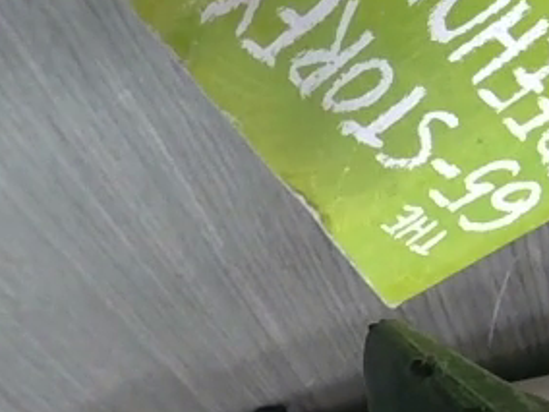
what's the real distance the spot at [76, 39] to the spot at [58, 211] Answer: It comes to 43 mm.
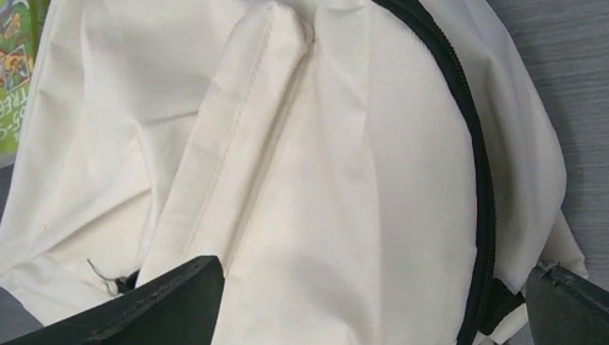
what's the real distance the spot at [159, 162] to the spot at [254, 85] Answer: It comes to 73 mm.
